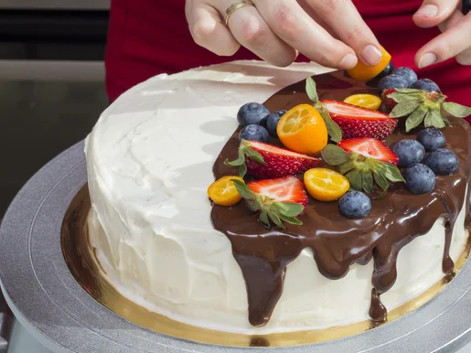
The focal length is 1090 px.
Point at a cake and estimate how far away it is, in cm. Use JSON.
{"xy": [230, 240], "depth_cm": 57.6}
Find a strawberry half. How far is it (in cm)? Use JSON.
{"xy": [270, 161], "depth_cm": 59.5}
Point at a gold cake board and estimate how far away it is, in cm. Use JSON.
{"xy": [186, 331], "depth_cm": 60.0}
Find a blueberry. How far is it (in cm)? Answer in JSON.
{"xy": [355, 205], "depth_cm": 57.6}
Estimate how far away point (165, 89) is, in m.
0.715
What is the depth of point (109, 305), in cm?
61.8
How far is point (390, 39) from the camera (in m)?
0.773
